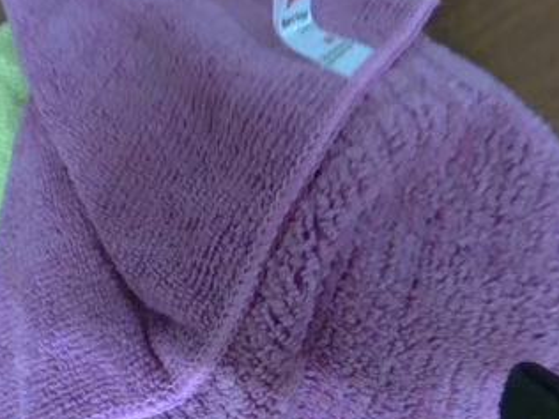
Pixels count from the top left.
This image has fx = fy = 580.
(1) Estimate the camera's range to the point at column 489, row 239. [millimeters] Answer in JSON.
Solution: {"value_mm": 130}
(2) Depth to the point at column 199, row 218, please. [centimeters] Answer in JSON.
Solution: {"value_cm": 12.6}
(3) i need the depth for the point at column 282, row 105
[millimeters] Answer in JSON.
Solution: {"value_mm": 125}
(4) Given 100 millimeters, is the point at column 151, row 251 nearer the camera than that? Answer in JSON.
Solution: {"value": false}
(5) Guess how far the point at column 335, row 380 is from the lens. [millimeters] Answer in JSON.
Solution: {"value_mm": 131}
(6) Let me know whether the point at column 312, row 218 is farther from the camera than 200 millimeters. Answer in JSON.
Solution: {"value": false}
